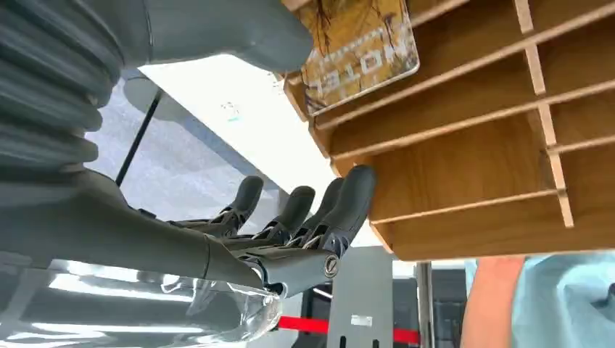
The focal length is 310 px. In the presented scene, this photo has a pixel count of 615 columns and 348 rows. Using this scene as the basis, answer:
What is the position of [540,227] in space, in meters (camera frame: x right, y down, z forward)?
(0.128, 0.028, 0.171)

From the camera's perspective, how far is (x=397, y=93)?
0.473 feet

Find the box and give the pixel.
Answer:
[464,145]

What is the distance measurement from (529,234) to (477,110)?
83 millimetres

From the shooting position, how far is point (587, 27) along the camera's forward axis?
0.127m

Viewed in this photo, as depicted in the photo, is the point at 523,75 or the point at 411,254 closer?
the point at 523,75

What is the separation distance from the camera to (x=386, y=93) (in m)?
0.147

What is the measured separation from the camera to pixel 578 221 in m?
0.162

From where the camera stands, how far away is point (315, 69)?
15.0 centimetres

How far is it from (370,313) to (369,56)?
1.006m

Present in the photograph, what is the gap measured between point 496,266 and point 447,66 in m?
0.454

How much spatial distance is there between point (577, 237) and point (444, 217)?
0.067 m

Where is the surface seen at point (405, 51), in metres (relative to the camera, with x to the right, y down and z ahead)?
(0.039, -0.049, 0.124)

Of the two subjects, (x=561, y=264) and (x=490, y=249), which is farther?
(x=561, y=264)

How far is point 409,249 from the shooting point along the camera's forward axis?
0.212m

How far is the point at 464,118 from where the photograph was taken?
14.5 centimetres

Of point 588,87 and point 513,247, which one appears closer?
point 588,87

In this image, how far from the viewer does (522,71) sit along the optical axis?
0.449 feet
